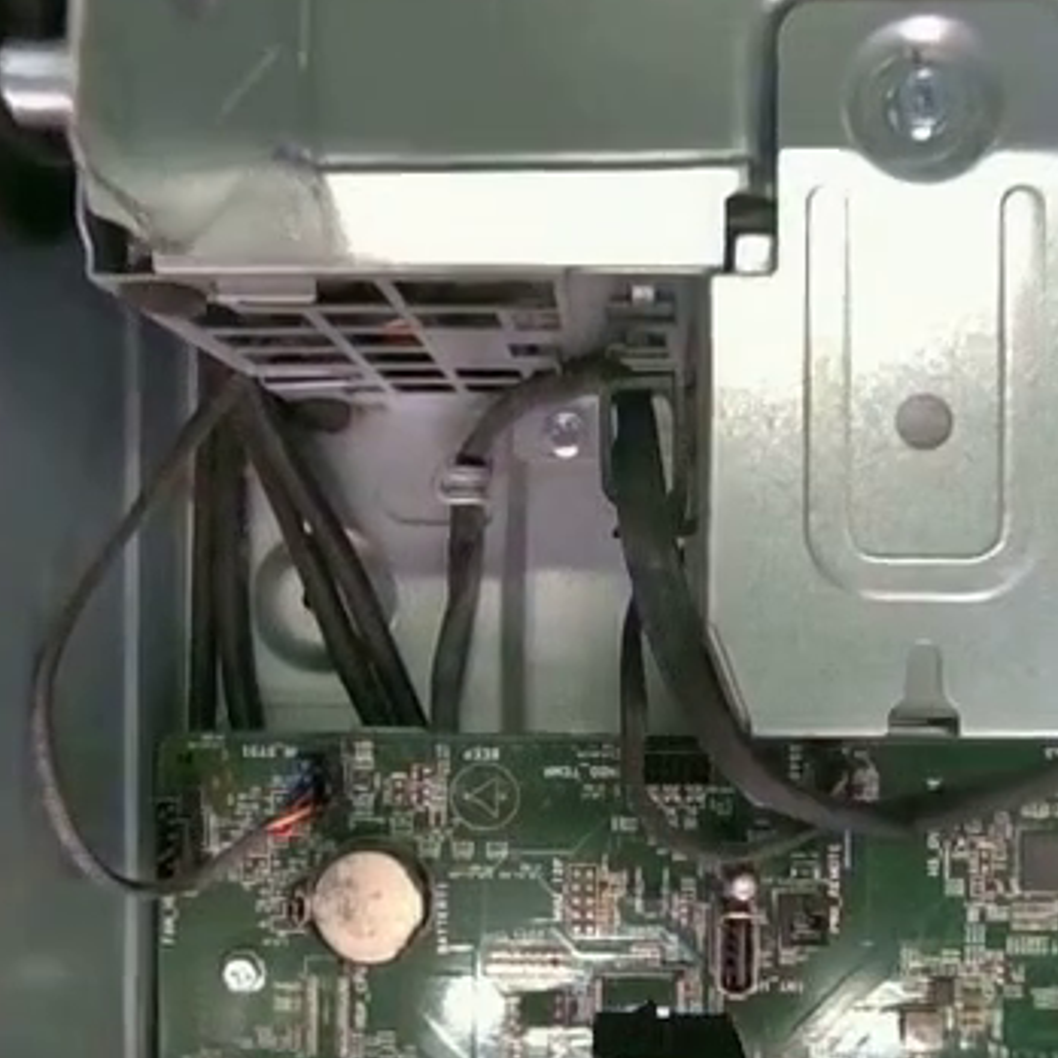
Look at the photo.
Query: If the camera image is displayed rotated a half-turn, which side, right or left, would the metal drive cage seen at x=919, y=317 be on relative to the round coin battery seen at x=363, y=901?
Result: Left
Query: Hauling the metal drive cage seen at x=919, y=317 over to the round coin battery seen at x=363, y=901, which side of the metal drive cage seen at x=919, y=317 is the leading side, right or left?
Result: Left
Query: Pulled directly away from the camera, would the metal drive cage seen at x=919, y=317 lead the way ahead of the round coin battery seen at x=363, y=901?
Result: No
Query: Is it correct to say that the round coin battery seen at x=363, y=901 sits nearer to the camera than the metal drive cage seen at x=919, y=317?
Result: No
